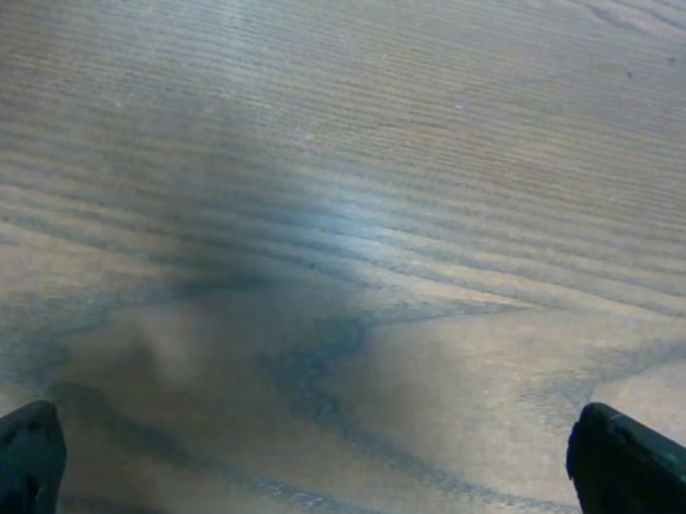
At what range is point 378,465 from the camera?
188 millimetres

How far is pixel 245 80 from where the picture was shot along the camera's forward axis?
0.231 m

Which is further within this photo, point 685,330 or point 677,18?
point 677,18

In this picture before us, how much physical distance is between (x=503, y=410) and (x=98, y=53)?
220mm

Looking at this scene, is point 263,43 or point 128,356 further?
point 263,43

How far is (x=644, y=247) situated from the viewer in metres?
0.259

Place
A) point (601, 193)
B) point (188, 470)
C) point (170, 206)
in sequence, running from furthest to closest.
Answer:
point (601, 193) → point (170, 206) → point (188, 470)

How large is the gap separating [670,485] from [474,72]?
0.774 ft

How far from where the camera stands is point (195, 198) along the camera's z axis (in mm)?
205

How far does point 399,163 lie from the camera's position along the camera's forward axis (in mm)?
238

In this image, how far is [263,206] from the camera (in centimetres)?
21.2

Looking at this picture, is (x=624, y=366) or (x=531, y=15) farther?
(x=531, y=15)

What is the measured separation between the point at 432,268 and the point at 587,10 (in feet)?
0.673

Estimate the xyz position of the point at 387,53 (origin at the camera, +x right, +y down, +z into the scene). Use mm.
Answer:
(22, -100, 260)

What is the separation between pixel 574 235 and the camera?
0.250 metres

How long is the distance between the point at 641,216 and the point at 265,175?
184mm

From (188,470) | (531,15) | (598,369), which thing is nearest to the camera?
(188,470)

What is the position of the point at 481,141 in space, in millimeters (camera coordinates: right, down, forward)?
(65, -55, 255)

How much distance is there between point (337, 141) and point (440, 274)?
73mm

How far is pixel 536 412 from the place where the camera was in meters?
0.212

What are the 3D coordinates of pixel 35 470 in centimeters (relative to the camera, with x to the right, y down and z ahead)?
(-5.1, 3.6, 8.6)

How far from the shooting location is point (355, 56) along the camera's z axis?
25.4 centimetres

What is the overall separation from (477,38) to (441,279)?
14.2 centimetres
